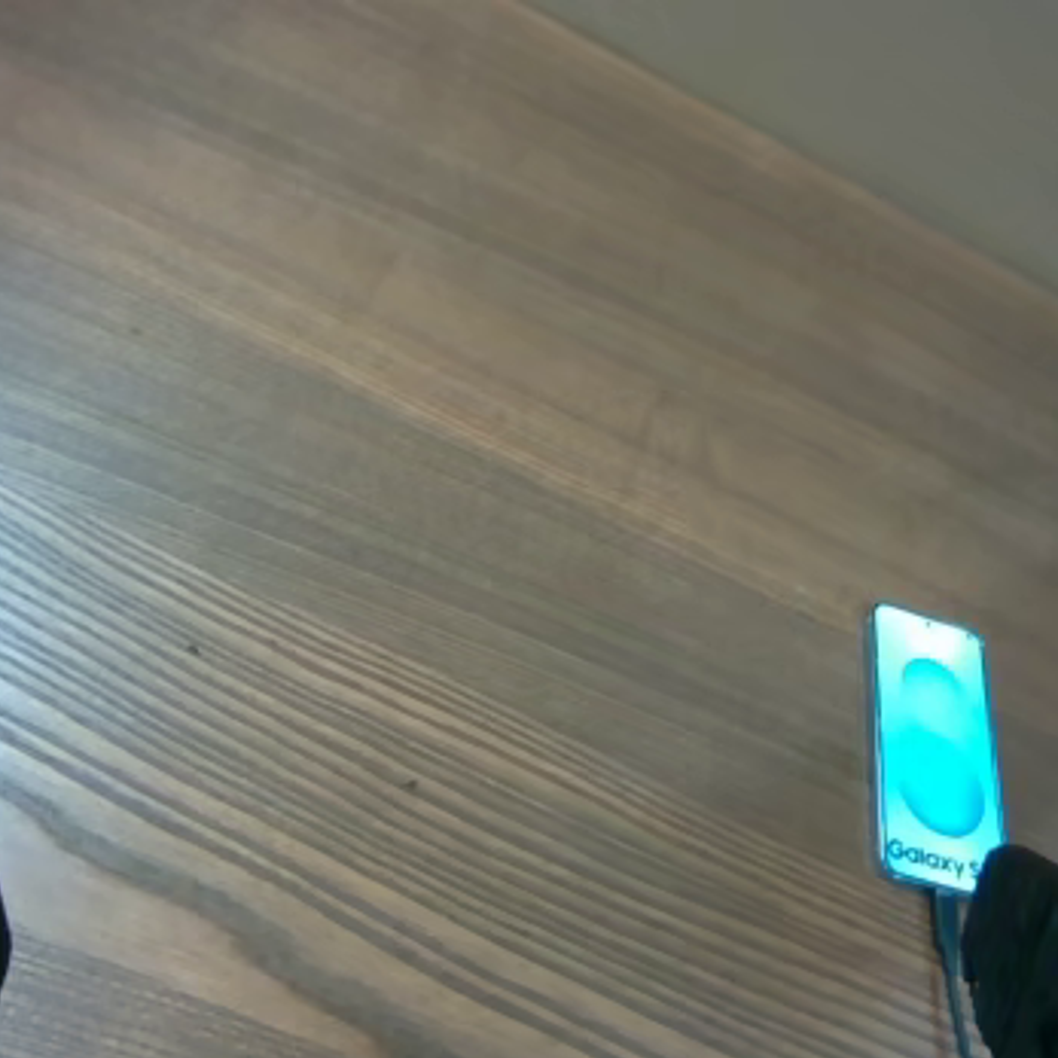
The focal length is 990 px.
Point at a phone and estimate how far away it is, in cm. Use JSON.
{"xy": [934, 760], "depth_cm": 48.9}
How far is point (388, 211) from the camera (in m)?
0.55
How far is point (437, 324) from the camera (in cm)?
52.3
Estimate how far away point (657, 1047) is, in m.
0.39
